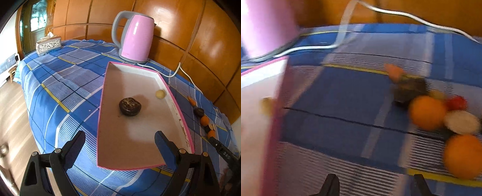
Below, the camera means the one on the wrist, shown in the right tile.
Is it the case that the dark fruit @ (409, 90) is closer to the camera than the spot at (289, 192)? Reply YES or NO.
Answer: NO
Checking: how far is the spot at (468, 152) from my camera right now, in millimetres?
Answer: 135 millimetres
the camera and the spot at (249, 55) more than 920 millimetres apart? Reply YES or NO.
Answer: NO
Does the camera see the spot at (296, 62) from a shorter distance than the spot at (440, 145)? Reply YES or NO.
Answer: NO
